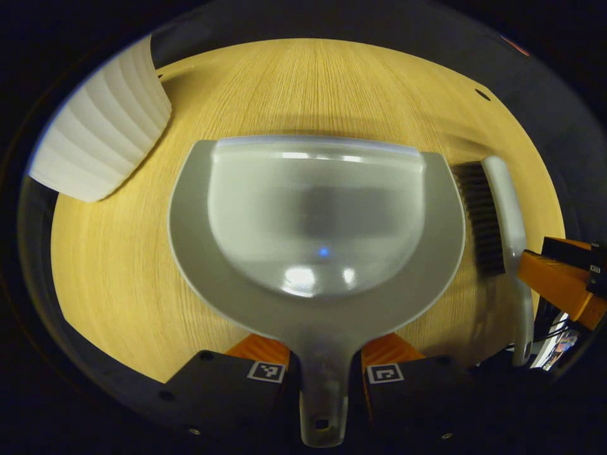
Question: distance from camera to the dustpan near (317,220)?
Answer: 0.140 metres.

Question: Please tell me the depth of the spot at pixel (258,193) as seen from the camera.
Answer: 0.143 metres.

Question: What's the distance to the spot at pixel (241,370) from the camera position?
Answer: 0.060 metres.

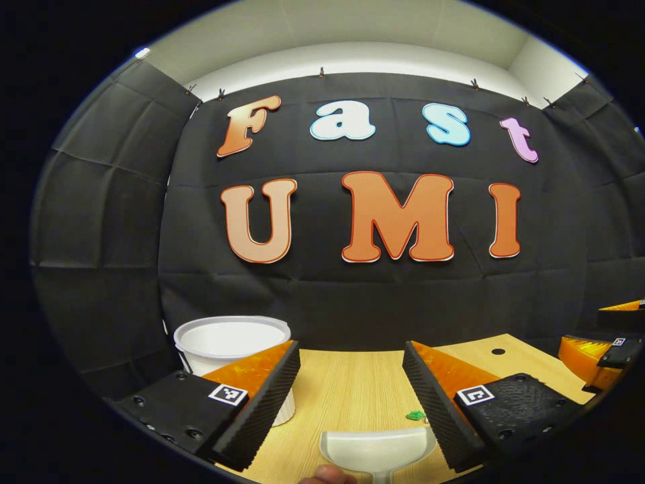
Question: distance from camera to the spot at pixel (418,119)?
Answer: 0.580 metres.

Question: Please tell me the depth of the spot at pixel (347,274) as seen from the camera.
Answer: 0.624 metres.

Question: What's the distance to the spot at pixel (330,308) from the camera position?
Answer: 0.629 metres.

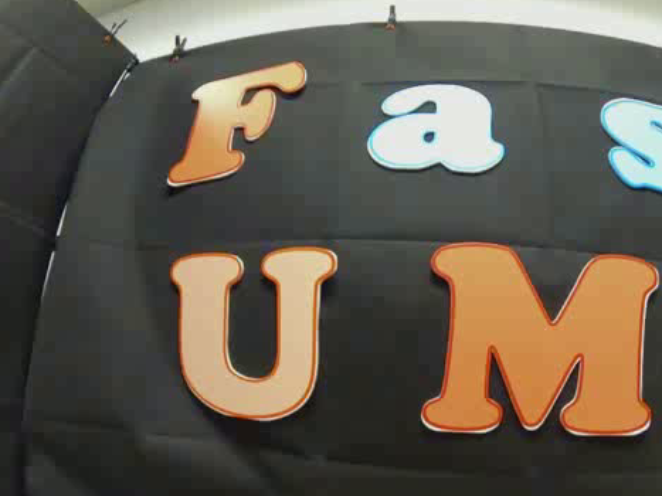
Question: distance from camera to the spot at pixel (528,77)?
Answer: 0.811 metres.

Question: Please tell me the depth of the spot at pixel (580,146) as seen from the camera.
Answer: 0.730 metres.

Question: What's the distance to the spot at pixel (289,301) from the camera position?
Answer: 0.742 metres.

